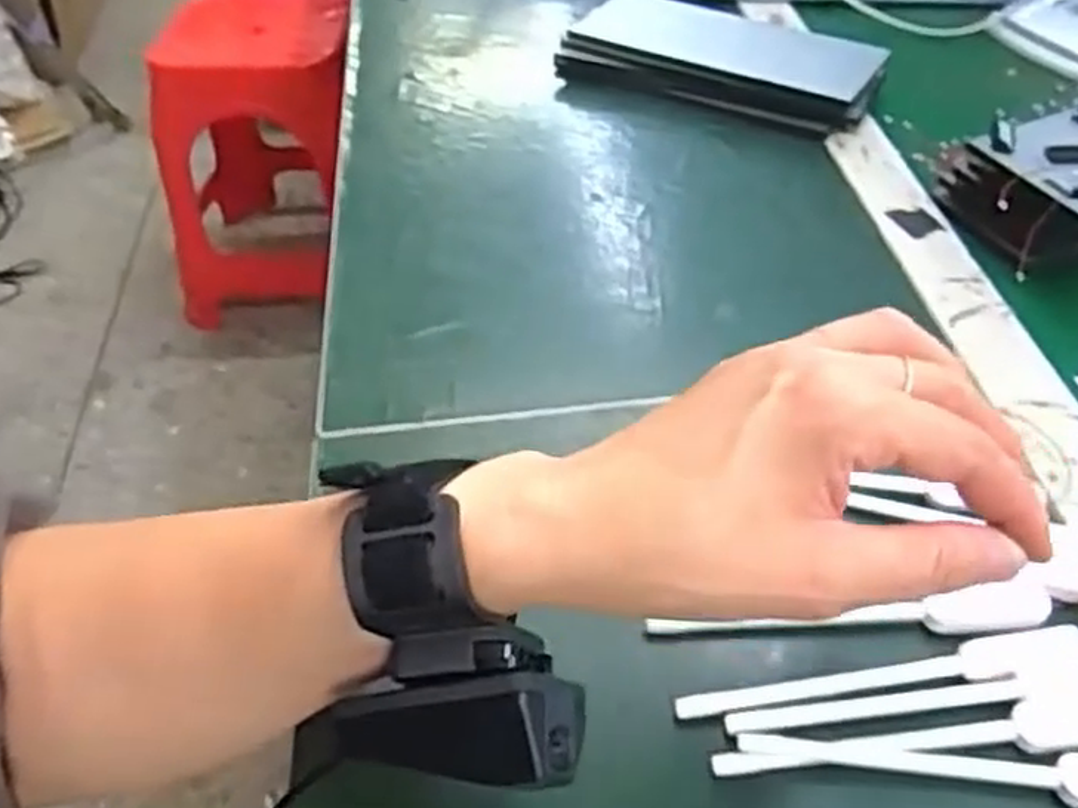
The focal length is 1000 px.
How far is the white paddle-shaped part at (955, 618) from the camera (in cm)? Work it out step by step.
Edges: (646, 636), (1046, 590)
Physical size: about 14.6 cm
Apparent size = sqrt((1046 - 646)^2 + (636 - 590)^2) = 403 px
Distance from the camera = focal length * physical size / apparent size = 1000 * 14.6 / 403 = 36.2 cm
